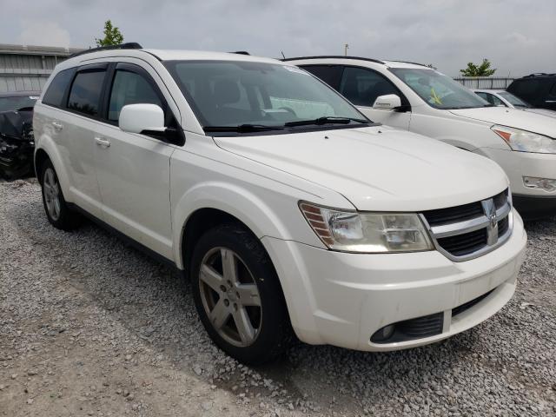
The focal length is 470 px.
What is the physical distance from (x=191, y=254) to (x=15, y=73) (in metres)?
13.8

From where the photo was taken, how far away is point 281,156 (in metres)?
2.40

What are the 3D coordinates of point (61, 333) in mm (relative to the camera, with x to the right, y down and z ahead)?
(-1362, 783, 2924)

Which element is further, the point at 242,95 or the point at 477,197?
the point at 242,95

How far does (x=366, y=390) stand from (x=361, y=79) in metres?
4.26

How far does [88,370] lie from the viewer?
2.55 meters

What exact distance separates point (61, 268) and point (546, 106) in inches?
448

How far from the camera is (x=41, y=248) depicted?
14.5ft

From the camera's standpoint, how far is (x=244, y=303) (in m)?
2.44

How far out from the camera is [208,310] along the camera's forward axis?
272 cm

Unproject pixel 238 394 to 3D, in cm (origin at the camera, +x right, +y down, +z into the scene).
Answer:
(-20, 95, 236)

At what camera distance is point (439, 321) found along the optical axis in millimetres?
2156

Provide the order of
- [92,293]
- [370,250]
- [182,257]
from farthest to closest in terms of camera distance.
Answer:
[92,293] > [182,257] > [370,250]

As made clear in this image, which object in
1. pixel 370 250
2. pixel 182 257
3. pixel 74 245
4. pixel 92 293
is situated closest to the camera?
pixel 370 250

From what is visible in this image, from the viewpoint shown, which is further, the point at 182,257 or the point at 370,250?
the point at 182,257

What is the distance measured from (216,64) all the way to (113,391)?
2.20 m

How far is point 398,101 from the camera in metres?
4.93

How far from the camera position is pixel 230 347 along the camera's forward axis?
8.47 ft

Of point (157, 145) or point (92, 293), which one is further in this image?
point (92, 293)

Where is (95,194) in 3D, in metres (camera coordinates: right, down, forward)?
(-1.48, -0.12, 3.78)

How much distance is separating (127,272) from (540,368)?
118 inches

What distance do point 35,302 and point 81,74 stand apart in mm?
2082

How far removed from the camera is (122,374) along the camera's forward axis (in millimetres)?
2518
